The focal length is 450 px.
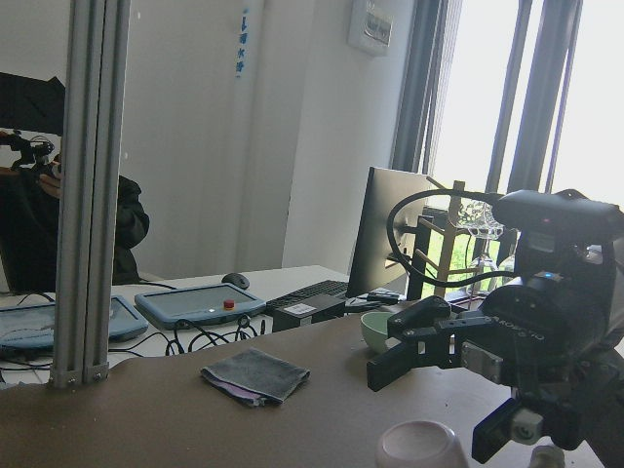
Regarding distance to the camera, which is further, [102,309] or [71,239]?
[102,309]

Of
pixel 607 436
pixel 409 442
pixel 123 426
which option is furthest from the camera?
pixel 123 426

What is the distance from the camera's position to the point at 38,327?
0.950 m

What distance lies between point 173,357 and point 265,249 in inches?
76.74

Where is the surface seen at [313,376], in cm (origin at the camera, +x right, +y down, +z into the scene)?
(0.2, 22.4, 72.6)

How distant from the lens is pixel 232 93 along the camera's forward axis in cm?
268.8

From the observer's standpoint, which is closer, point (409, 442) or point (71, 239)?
point (409, 442)

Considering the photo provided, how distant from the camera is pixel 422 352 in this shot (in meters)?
0.319

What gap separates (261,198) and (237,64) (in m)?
0.790

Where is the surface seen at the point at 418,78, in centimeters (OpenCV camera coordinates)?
(72.5, -108.0, 309.5)

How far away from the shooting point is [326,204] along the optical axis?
279.5cm

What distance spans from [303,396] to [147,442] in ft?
0.753

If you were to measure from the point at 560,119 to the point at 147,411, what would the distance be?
2839mm

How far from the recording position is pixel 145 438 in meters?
0.521

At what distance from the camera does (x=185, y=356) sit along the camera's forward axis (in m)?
0.733

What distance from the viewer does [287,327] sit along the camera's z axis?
1.116 metres

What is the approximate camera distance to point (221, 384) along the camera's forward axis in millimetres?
652

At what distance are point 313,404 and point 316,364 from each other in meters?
0.128

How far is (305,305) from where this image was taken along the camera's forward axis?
1.202 meters

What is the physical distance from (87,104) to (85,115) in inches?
0.51

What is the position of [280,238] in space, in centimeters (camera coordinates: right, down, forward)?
(-18.5, 1.0, 260.4)

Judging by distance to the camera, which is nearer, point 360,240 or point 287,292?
point 360,240

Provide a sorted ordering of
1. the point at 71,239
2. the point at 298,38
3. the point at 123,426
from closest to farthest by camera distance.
the point at 123,426 → the point at 71,239 → the point at 298,38
